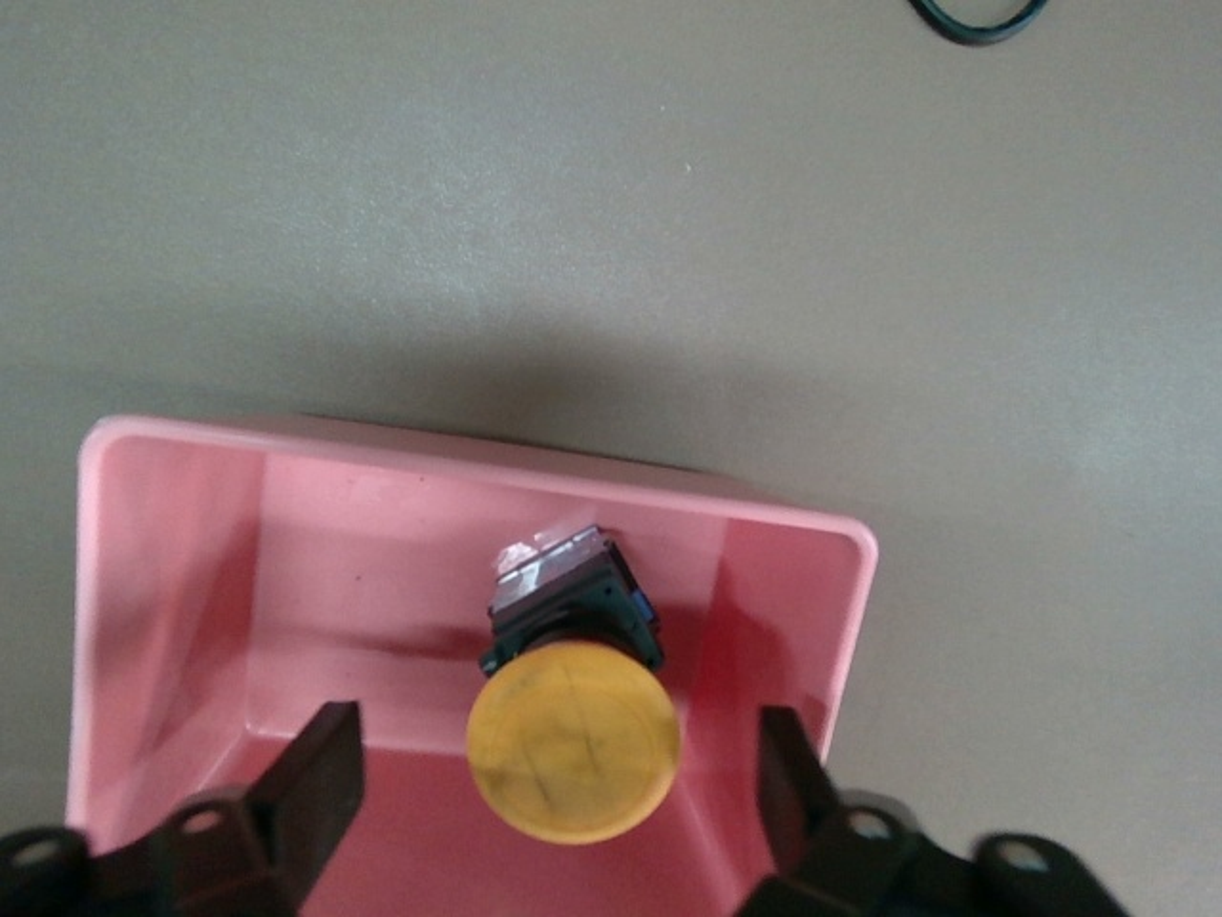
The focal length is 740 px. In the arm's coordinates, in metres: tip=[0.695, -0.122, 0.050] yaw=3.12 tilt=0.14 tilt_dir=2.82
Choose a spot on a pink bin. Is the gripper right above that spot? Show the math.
Pink bin: pixel (172, 574)
Where the gripper would land: (567, 730)
Gap right in the image ≈ -0.079 m
Gap up in the image ≈ 0.039 m
Image right, in the arm's axes = (cos(yaw), sin(yaw)) = (cos(3.12), sin(3.12)) = (-1.000, 0.022)
Image up, in the arm's axes = (-sin(yaw), cos(yaw)) = (-0.022, -1.000)
Move = gap right × image right + gap up × image up = -0.079 × (-1.000, 0.022) + 0.039 × (-0.022, -1.000) = (0.078, -0.041) m
Target = tip + move = (0.695, -0.122) + (0.078, -0.041) = (0.773, -0.163) m
Distance to move = √(0.078² + (-0.041)²) = 0.088 m
Lined up (within 0.02 m)? 0.088 ≥ 0.02, so no
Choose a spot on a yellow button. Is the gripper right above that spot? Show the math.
Yellow button: pixel (573, 746)
Where the gripper would land: (567, 730)
Gap right in the image ≈ 0.000 m
Gap up in the image ≈ 0.013 m (as if seen from straight overhead; perspective puts the point's pixel below the landing spot)
Image right, in the arm's axes = (cos(yaw), sin(yaw)) = (cos(3.12), sin(3.12)) = (-1.000, 0.022)
Image up, in the arm's axes = (-sin(yaw), cos(yaw)) = (-0.022, -1.000)
Move = gap right × image right + gap up × image up = 0.000 × (-1.000, 0.022) + 0.013 × (-0.022, -1.000) = (0.000, -0.013) m
Target = tip + move = (0.695, -0.122) + (0.000, -0.013) = (0.695, -0.135) m
Distance to move = √(0.000² + (-0.013)²) = 0.013 m
Lined up (within 0.02 m)? 0.013 < 0.02, so yes
